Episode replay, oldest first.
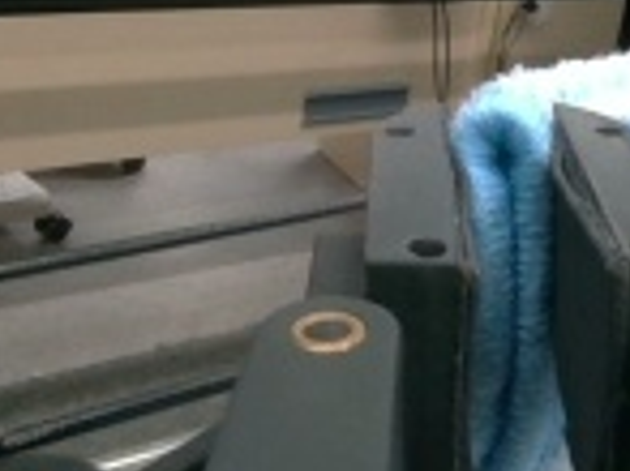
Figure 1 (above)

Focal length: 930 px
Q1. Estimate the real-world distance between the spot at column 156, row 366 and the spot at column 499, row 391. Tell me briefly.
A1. ~151.3cm

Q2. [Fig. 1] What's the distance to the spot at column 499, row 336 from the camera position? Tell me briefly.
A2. Roughly 9.4cm from the viewpoint.

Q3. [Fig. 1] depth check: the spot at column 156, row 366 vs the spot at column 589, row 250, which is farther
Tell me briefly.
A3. I'd go with the spot at column 156, row 366.

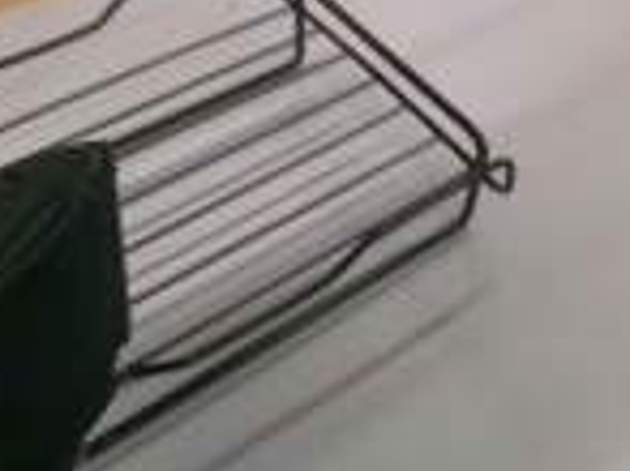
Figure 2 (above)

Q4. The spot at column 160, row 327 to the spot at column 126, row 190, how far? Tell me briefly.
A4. Estimated: 6.3cm.

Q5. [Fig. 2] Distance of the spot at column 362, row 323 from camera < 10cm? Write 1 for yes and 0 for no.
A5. 0

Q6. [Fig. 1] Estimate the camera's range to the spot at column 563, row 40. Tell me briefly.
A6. Close to 173.4cm.

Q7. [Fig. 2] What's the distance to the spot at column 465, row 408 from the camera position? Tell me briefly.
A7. It's about 29.6cm away.

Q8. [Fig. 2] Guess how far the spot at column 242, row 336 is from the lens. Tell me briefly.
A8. Depth: 31.2cm.

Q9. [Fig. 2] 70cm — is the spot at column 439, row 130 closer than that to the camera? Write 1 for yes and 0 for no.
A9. 1

